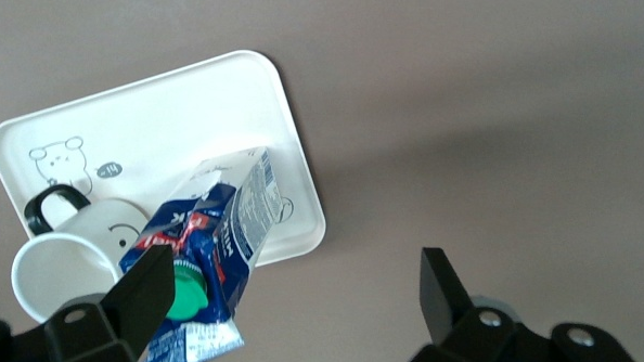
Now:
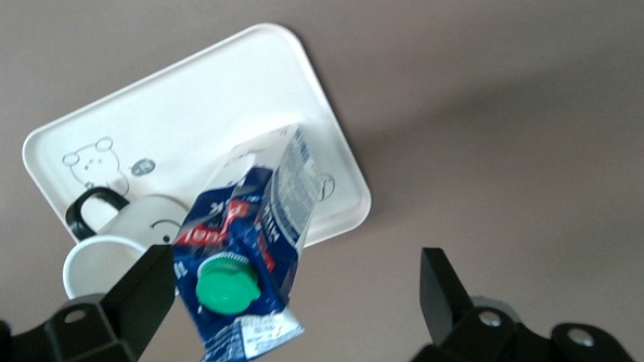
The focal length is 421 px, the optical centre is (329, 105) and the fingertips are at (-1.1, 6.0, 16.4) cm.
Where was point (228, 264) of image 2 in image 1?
[181, 272]
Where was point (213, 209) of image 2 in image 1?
[174, 219]
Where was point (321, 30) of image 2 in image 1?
[299, 63]
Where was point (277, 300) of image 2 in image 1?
[223, 310]
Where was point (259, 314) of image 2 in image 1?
[204, 323]
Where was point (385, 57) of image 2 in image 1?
[356, 96]
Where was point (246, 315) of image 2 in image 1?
[192, 323]
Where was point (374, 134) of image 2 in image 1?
[337, 166]
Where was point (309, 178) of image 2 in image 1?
[270, 199]
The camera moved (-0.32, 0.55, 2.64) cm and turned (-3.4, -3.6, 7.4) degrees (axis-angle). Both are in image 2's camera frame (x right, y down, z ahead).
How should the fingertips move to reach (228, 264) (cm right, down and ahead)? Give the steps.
In image 1: (181, 272)
Lens distortion: small
Without the rotation = (181, 272) rotated by (3.4, 3.6, -7.4) degrees = (233, 256)
Shift in y = 256 − 264 = -8 px, too small to triangulate
Estimated depth ≈ 22.4 cm
Right of the camera = (x − centre x) × depth / focal length = (228 − 329) × 22.4 / 421 = -5.4 cm
Down from the camera = (y − centre y) × depth / focal length = (264 − 105) × 22.4 / 421 = 8.5 cm
From the fingertips = (right, down, depth) − fingertips = (-5.4, 8.5, 22.4) − (-1.1, 6.0, 16.4) = (-4.3, 2.5, 6.0) cm
Between the fingers? no
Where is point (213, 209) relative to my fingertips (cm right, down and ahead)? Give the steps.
In image 1: (174, 219)
Lens distortion: small
Without the rotation = (174, 219) rotated by (3.4, 3.6, -7.4) degrees = (219, 207)
Shift in x = 219 − 213 = 6 px, too small to triangulate
Estimated depth ≈ 28.5 cm
Right of the camera = (x − centre x) × depth / focal length = (213 − 329) × 28.5 / 421 = -7.9 cm
Down from the camera = (y − centre y) × depth / focal length = (209 − 105) × 28.5 / 421 = 7.0 cm
From the fingertips = (right, down, depth) − fingertips = (-7.9, 7.0, 28.5) − (-1.1, 6.0, 16.4) = (-6.8, 1.0, 12.1) cm
Between the fingers? no
